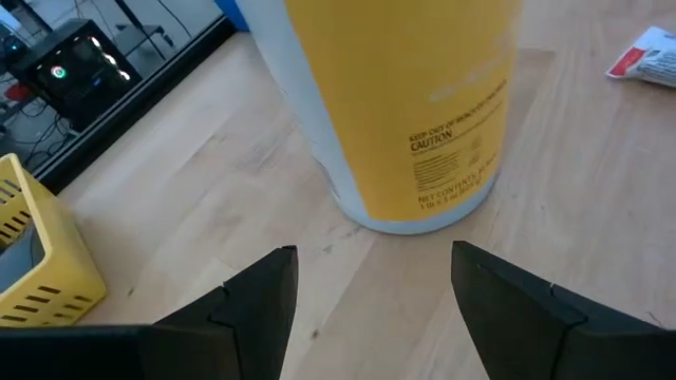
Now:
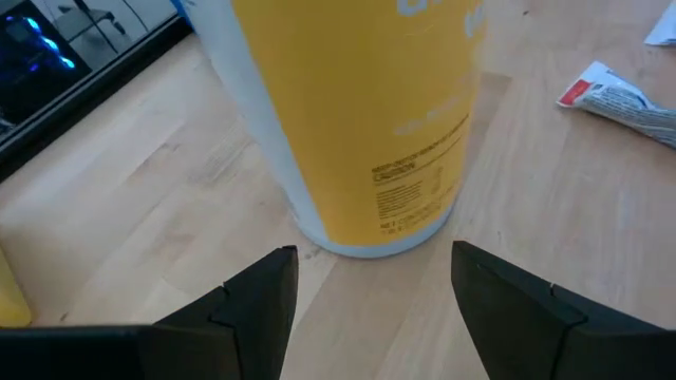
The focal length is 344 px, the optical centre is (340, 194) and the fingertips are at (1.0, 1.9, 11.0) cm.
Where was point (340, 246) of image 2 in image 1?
[379, 222]
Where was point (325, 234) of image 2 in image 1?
[365, 211]
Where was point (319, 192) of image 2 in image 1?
[357, 164]
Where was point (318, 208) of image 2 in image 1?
[357, 181]
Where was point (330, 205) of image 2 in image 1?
[368, 177]
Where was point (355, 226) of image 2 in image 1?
[393, 200]
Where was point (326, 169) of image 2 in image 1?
[364, 139]
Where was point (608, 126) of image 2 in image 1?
[668, 95]
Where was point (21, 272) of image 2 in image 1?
[95, 254]
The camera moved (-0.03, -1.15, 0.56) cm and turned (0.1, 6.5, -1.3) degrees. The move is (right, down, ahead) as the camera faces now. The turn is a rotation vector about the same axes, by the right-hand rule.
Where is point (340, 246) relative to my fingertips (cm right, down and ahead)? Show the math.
Match in image 1: (379, 222)
Lens distortion: small
Without the rotation = (379, 222) rotated by (-0.1, -6.5, 1.3) degrees = (339, 223)
Disparity in y = 223 − 246 = -23 px
Pixels from centre = 223 − 194 = 29 px
Depth = (focal length × move down − pixels from centre × move ahead) ÷ disparity = (344 × (-1.15) − 29 × 0.56) ÷ (-23) = (-395.6 − 16.24) ÷ (-23) = -411.84 ÷ (-23) = 17.9 cm
Right of the camera = (x − centre x) × depth ÷ focal length = (340 − 340) × 17.9 ÷ 344 = 0.0 cm
Down from the camera = (y − centre y) × depth ÷ focal length = (246 − 194) × 17.9 ÷ 344 = 2.7 cm
From the fingertips = (right, down, depth) − fingertips = (0.0, 2.7, 17.9) − (1.0, 1.9, 11.0) = (-1.0, 0.8, 6.9) cm
Would the fingertips close on that exact spot? no
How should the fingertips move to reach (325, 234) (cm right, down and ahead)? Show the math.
Match in image 1: (365, 211)
Lens distortion: small
Without the rotation = (365, 211) rotated by (-0.1, -6.5, 1.3) degrees = (326, 212)
Disparity in y = 212 − 234 = -22 px
Pixels from centre = 212 − 194 = 18 px
Depth = (focal length × move down − pixels from centre × move ahead) ÷ disparity = (344 × (-1.15) − 18 × 0.56) ÷ (-22) = (-395.6 − 10.08) ÷ (-22) = -405.68 ÷ (-22) = 18.4 cm
Right of the camera = (x − centre x) × depth ÷ focal length = (325 − 340) × 18.4 ÷ 344 = -0.8 cm
Down from the camera = (y − centre y) × depth ÷ focal length = (234 − 194) × 18.4 ÷ 344 = 2.1 cm
From the fingertips = (right, down, depth) − fingertips = (-0.8, 2.1, 18.4) − (1.0, 1.9, 11.0) = (-1.8, 0.2, 7.4) cm
Would the fingertips close on that exact spot? no
